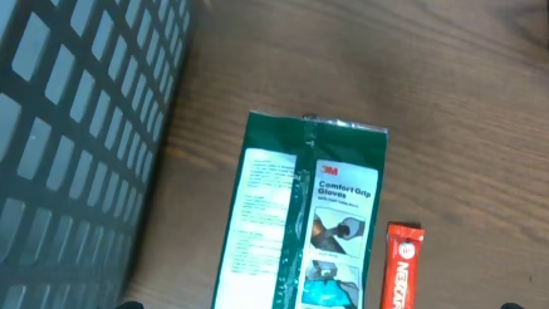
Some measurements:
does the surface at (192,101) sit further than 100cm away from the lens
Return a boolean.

false

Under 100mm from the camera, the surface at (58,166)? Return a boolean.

false

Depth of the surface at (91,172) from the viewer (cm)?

24.5cm

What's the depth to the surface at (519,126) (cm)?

40.0cm

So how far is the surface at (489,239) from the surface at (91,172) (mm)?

340mm

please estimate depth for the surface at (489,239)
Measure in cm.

36.6cm

